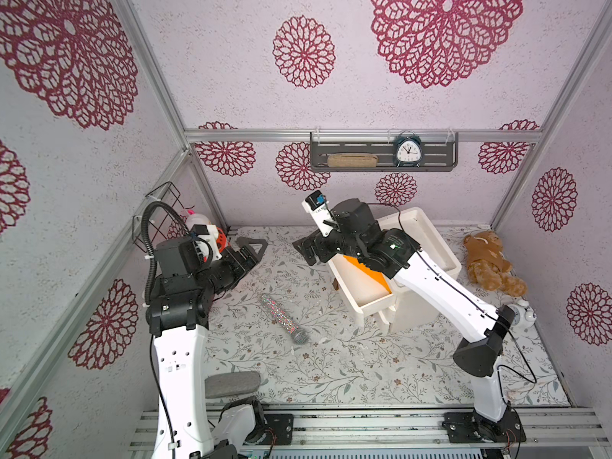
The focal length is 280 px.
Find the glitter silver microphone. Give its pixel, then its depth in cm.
(300, 337), 87.5 cm
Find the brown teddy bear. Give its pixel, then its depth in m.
(487, 268), 0.976 m
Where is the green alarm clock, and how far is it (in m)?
(408, 148), 0.916 m
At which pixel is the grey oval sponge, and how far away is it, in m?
(231, 383), 0.791 m
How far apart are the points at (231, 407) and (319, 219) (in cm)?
47.0
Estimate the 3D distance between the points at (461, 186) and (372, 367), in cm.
77.3
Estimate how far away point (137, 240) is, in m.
0.713
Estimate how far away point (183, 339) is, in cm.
42.6
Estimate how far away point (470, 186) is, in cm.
113.7
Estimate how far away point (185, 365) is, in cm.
41.2
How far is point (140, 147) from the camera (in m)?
0.775
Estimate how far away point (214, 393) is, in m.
0.784
